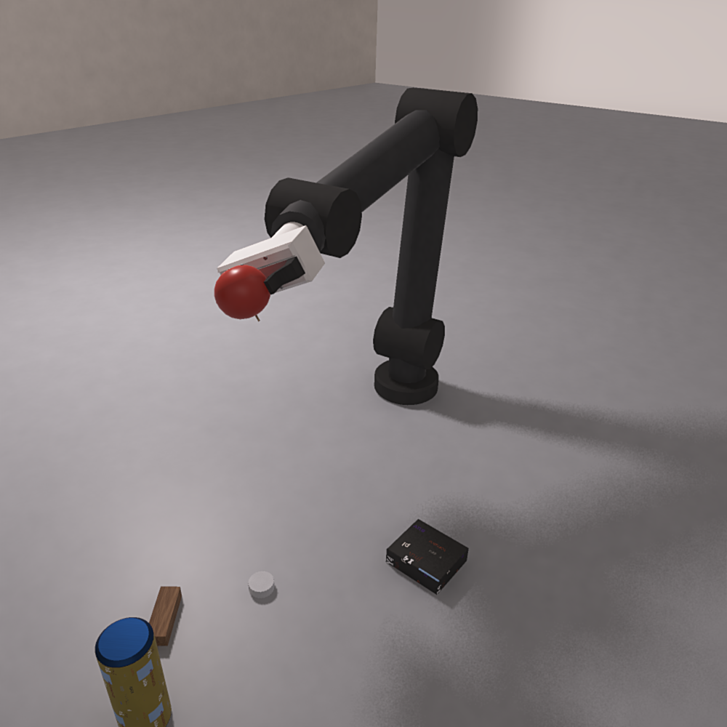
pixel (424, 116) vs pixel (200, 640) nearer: Pixel (200, 640).
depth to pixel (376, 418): 113 centimeters.
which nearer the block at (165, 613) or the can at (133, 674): The can.
